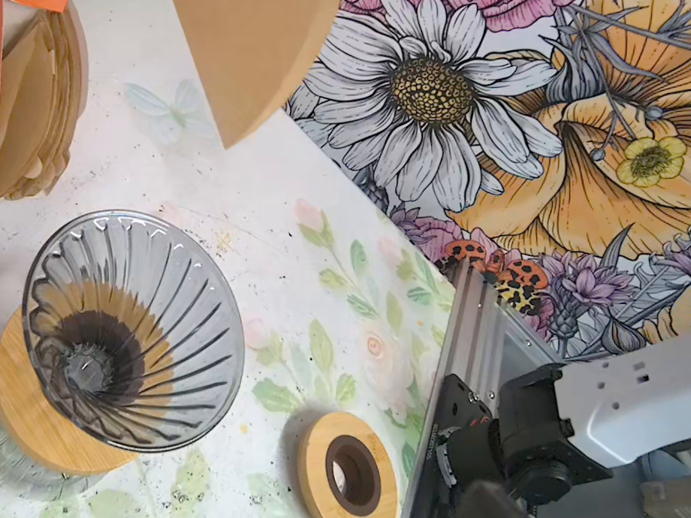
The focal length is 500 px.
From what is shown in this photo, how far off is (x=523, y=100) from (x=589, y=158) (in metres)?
0.104

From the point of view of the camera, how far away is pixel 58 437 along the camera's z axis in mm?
230

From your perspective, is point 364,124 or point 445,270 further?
point 445,270

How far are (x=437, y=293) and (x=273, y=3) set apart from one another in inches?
21.47

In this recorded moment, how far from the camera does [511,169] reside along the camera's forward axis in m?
0.738

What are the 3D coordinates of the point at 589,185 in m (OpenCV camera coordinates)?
(0.289, -0.089, 0.725)

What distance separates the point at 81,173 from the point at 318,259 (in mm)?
282

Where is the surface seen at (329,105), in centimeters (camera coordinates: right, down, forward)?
(-3.0, -21.3, 75.4)

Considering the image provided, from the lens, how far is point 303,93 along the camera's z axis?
2.475 ft

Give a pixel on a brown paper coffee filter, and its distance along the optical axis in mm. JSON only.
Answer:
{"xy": [257, 7], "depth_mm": 232}

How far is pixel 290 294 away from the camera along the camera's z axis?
21.40 inches

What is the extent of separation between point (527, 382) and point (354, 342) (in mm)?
166

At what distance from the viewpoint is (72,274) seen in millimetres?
225

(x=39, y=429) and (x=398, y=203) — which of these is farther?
(x=398, y=203)

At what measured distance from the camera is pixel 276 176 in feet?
2.023

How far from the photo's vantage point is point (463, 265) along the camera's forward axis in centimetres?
82.1

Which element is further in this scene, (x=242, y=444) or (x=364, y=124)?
(x=364, y=124)

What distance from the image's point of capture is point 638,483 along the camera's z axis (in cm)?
83.6
